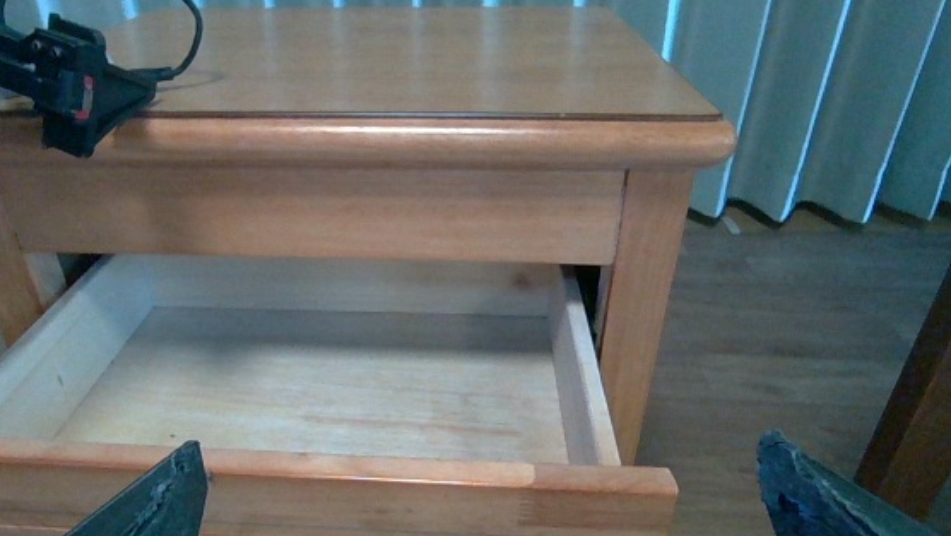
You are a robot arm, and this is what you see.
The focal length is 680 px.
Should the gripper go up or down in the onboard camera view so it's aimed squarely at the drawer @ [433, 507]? down
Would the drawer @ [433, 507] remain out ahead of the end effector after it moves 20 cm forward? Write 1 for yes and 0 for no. 0
